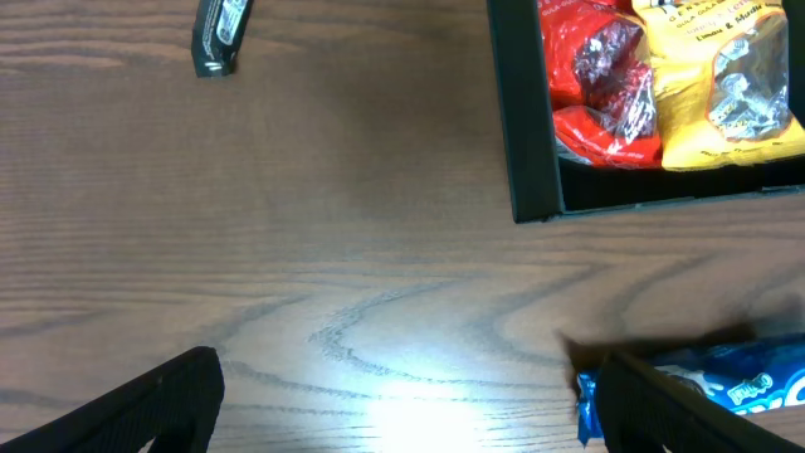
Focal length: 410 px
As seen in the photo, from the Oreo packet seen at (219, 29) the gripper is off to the right.
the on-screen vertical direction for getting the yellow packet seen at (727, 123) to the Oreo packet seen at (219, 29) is up
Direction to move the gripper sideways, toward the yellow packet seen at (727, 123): right.
